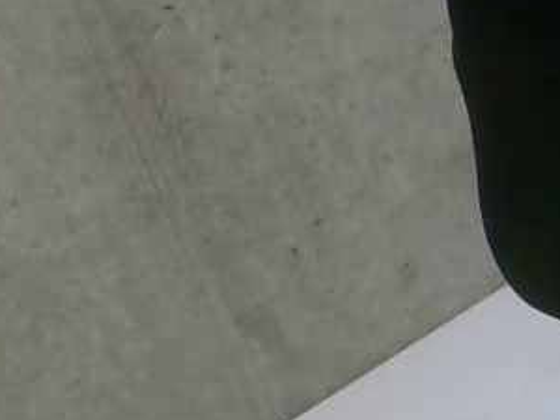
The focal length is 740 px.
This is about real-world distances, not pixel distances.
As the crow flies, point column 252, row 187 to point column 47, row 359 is 0.26 m.
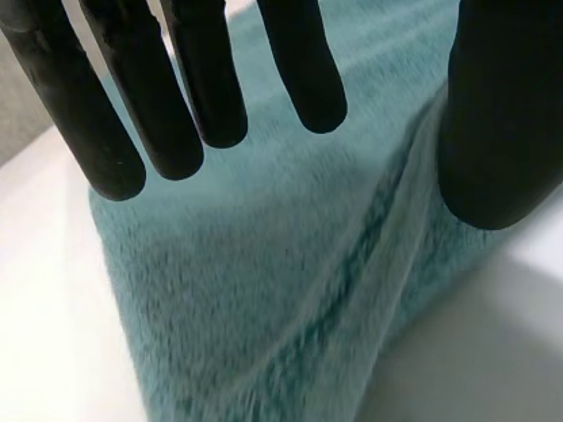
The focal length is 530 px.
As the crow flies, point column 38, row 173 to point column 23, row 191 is 0.03 m.
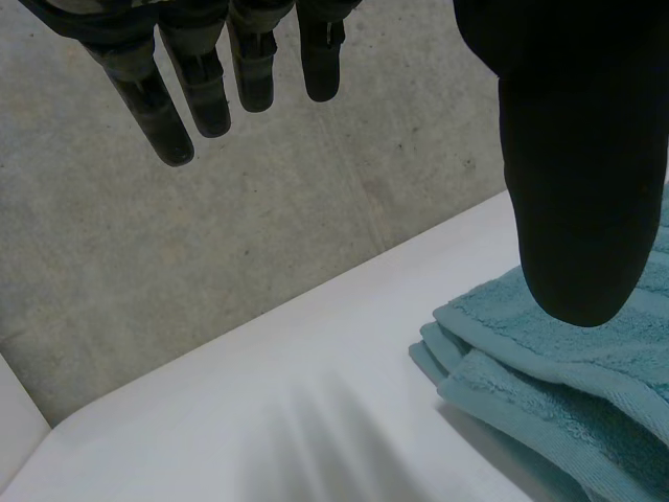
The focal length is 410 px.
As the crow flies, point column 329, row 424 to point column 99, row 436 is 0.32 m.
